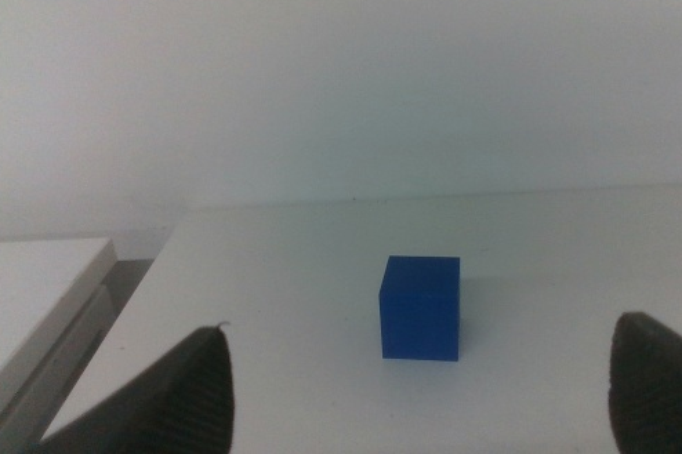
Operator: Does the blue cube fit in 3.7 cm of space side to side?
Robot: Nope.
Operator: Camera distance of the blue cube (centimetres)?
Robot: Roughly 39 cm.
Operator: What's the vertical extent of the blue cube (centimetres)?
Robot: Roughly 5 cm.
